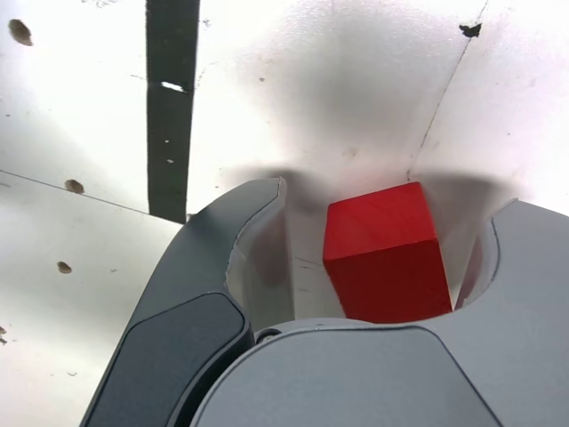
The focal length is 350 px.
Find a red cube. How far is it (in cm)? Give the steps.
Location: (382, 253)
Opposite edges: (328, 273), (438, 245)
Size in pixels = √((438 - 328)² + (273 - 245)²) = 114 px
Actual size ≈ 4.0 cm
Depth = focal length × actual size / size in pixels = 350 × 4.0 / 114 = 12.3 cm
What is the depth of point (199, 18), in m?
0.12
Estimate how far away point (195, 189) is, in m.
0.16
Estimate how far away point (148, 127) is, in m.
0.15
